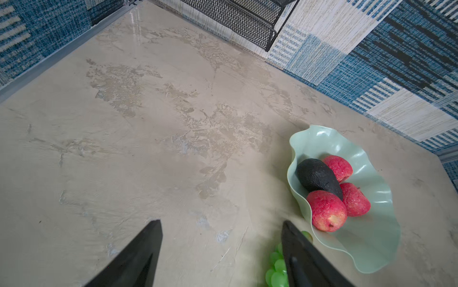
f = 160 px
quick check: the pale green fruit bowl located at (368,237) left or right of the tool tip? Right
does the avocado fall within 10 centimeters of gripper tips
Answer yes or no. No
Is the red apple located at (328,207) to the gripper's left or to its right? Right
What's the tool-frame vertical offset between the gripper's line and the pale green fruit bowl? Down: 17.7 centimeters
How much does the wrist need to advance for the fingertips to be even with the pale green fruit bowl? 11.1 centimeters
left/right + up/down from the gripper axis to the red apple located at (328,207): Right: 16.4 centimeters and down: 10.6 centimeters
